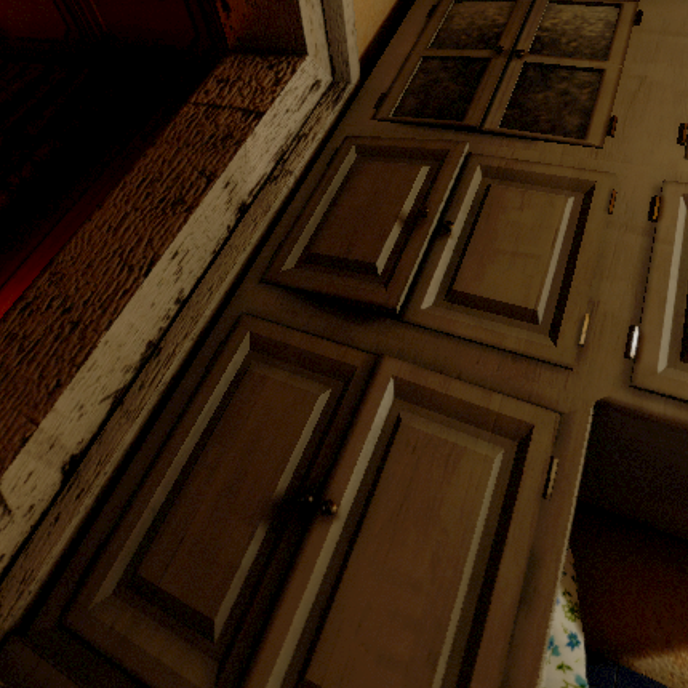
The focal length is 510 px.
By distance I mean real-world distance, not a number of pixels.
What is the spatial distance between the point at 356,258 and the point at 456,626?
2.09 feet

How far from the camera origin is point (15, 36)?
2.61 meters

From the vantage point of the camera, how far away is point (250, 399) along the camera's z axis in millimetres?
920

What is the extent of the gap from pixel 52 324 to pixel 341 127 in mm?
853

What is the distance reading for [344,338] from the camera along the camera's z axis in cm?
98

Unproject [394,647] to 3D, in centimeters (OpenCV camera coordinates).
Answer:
(6, 39, 72)

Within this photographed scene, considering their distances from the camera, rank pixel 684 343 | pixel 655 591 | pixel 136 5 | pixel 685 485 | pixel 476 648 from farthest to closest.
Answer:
pixel 136 5
pixel 655 591
pixel 685 485
pixel 684 343
pixel 476 648

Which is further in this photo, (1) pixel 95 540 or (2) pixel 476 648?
(1) pixel 95 540

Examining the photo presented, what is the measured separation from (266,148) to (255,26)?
32 centimetres

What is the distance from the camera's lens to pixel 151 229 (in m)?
0.93

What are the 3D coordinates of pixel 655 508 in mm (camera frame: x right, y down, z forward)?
(612, 320, 1130)

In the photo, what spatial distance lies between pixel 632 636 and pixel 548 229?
2.74 ft

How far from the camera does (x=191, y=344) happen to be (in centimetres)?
100

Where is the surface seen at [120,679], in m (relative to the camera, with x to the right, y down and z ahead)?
(-0.32, 0.47, 0.74)

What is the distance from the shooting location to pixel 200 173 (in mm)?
999

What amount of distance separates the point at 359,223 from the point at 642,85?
76cm

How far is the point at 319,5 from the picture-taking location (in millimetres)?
1144

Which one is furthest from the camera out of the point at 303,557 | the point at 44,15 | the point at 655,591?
the point at 44,15

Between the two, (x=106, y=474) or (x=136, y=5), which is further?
(x=136, y=5)

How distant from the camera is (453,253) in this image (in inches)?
41.6

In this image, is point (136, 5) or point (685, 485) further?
point (136, 5)

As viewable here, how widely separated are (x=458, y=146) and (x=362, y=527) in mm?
831

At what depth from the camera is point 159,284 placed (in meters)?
0.91
